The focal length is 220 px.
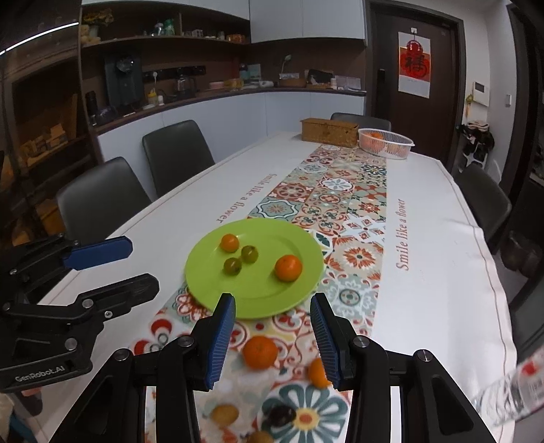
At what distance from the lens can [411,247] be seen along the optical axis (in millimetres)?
378

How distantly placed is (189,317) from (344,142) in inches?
36.03

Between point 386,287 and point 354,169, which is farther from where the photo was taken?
point 354,169

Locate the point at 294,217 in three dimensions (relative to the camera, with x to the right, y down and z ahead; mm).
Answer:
(46, -9, 474)

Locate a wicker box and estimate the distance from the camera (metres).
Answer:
(330,132), 0.931 metres

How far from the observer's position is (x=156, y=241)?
0.429 m

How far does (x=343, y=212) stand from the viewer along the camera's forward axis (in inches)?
19.02

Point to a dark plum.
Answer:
[281, 414]

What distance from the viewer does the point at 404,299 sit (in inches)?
11.14

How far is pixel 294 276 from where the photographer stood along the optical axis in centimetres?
31.1

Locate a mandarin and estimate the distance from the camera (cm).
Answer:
(288, 268), 30.9 cm

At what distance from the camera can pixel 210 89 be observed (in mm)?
1592

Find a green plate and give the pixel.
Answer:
(262,293)

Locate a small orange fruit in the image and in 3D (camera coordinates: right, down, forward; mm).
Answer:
(230, 242), at (-71, 35, 373)

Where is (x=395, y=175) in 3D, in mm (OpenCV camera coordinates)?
(415, -161, 667)

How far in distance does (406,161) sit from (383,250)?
0.626 metres

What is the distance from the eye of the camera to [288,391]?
0.195m

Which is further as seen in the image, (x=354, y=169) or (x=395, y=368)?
(x=354, y=169)

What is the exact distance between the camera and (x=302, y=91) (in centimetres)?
171.5

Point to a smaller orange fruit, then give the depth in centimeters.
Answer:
(319,373), 19.2 centimeters

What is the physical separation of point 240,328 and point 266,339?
0.056 meters

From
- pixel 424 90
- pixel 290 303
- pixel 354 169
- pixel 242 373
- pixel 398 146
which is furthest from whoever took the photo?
pixel 424 90

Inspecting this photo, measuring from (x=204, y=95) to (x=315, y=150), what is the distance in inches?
36.06
